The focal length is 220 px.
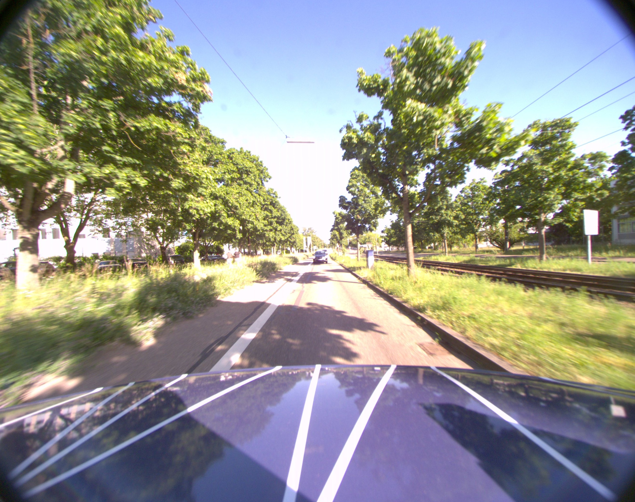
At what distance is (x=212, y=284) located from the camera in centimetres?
811

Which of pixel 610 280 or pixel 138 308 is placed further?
pixel 610 280

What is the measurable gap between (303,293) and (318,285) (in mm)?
1919

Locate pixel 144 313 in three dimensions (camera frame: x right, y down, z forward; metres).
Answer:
(-3.77, 1.29, 4.83)

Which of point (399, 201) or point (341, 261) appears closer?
point (399, 201)

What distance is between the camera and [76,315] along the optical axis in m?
3.83

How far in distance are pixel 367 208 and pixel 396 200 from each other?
30.9 ft

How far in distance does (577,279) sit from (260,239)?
37.1 metres

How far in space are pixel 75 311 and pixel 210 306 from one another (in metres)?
2.94

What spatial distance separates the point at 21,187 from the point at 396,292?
14.8m

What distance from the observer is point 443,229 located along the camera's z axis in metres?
25.7

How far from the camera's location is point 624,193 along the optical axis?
1791cm

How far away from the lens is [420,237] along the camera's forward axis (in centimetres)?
6013

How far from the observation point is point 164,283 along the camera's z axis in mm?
6408

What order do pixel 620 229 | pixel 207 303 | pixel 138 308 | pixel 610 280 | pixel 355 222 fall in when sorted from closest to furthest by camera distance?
pixel 138 308 → pixel 207 303 → pixel 610 280 → pixel 355 222 → pixel 620 229

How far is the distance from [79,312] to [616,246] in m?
48.4

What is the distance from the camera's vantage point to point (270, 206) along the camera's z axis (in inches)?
1187

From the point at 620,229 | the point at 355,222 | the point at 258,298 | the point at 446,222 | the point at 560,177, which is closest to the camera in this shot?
the point at 258,298

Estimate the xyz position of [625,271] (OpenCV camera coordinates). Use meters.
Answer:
(14.00, 0.84, 10.18)

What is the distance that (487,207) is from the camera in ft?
128

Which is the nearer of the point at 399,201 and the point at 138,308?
the point at 138,308

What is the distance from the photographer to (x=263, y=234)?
3540cm

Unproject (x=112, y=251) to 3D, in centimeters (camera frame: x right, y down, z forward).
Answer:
(-3661, -32, 3960)
